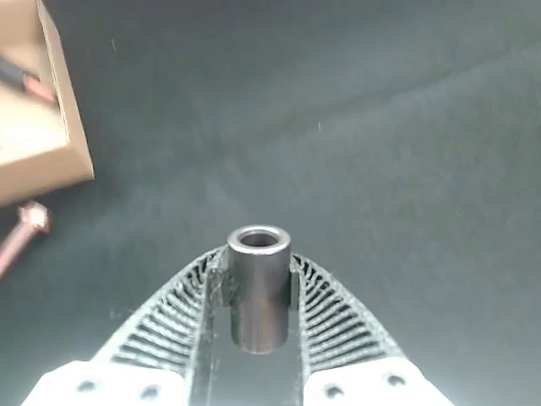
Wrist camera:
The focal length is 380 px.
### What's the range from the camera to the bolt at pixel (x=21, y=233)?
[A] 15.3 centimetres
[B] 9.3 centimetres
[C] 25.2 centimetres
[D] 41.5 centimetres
[C] 25.2 centimetres

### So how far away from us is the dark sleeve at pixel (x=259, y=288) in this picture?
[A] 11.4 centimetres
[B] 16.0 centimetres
[A] 11.4 centimetres

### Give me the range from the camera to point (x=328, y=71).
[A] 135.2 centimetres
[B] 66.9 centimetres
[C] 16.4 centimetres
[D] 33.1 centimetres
[D] 33.1 centimetres

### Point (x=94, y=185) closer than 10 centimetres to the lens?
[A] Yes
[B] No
[B] No

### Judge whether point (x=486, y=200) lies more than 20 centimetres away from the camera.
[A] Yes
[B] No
[A] Yes

